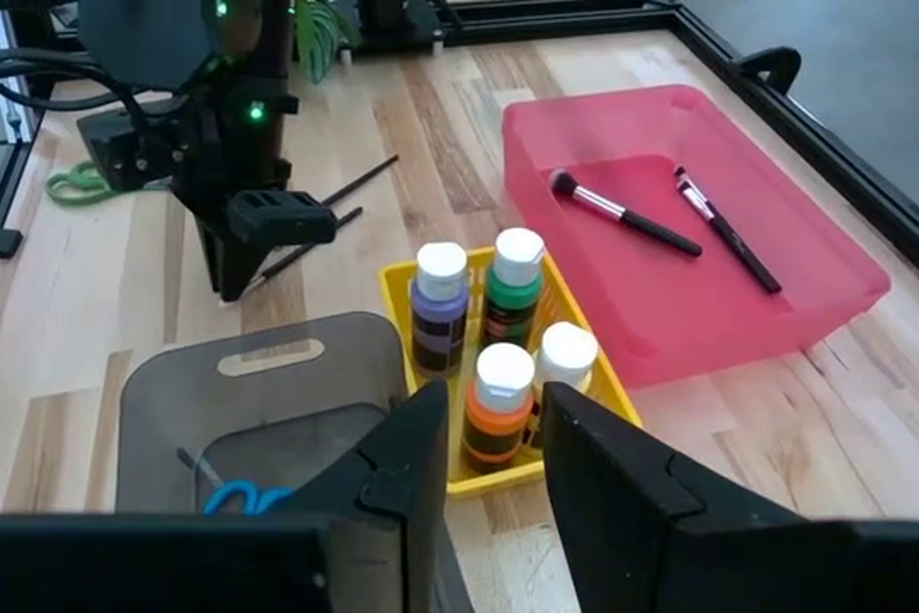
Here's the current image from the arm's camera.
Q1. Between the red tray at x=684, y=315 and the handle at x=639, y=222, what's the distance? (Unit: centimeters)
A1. About 9.1 cm.

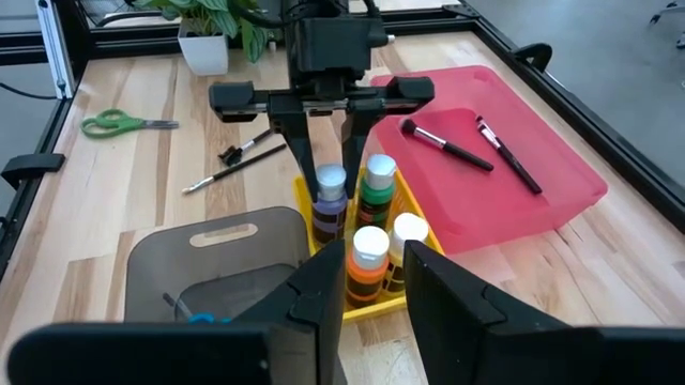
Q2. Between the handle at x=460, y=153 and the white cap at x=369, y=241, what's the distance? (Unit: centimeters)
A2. About 26.1 cm.

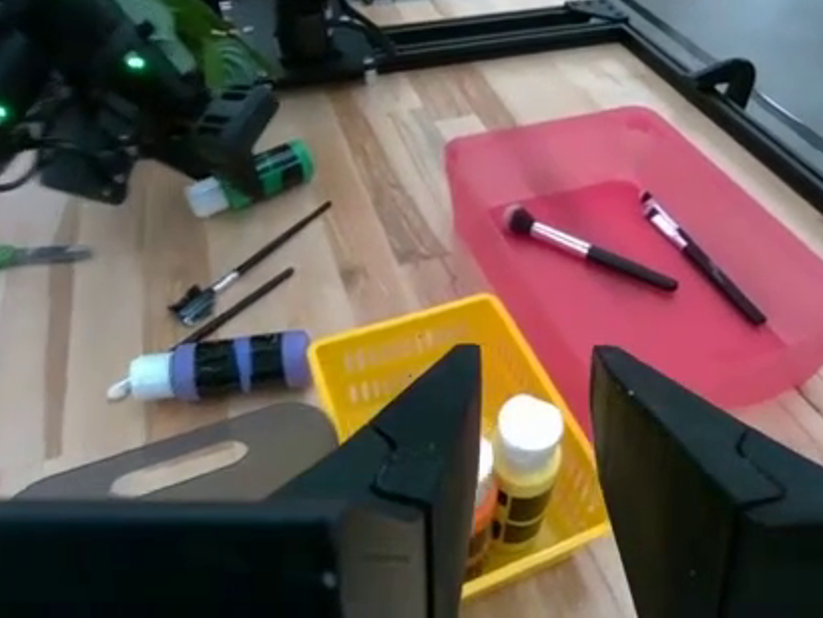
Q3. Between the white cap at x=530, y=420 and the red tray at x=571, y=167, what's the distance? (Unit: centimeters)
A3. About 31.8 cm.

